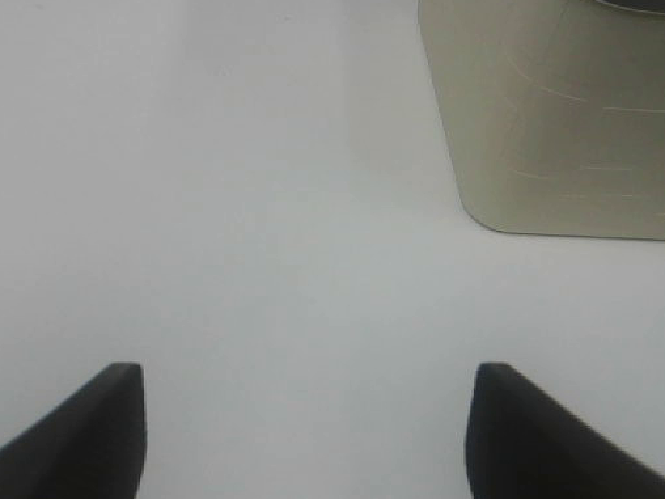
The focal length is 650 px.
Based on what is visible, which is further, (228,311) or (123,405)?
(228,311)

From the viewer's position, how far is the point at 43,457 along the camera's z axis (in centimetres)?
8.3

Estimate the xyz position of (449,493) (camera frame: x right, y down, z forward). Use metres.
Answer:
(0.065, 0.135, 0.370)

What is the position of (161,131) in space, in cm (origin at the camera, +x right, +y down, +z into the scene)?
(-13.7, -9.5, 52.1)

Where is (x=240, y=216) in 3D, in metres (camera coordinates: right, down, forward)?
(-0.068, -0.024, 0.477)

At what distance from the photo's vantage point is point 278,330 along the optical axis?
420 mm

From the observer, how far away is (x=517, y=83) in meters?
0.410

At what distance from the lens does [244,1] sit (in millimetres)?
651

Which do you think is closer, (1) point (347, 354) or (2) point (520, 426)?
(2) point (520, 426)

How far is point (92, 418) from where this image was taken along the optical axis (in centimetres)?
9.3

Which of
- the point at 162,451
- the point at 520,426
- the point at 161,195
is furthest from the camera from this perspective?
the point at 161,195

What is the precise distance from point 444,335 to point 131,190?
0.247 meters

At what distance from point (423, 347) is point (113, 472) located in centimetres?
34.0

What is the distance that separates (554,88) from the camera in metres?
0.393

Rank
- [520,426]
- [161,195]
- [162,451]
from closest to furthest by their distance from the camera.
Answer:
[520,426], [162,451], [161,195]

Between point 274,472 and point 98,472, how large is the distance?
284 millimetres

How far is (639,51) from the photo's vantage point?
0.366 meters

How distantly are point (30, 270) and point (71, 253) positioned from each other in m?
0.027

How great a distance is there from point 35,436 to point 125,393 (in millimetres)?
17

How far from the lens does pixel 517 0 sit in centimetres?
39.3

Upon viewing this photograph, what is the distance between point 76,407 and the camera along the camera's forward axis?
96 millimetres

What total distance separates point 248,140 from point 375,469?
0.914 feet

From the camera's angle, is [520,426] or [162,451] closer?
[520,426]
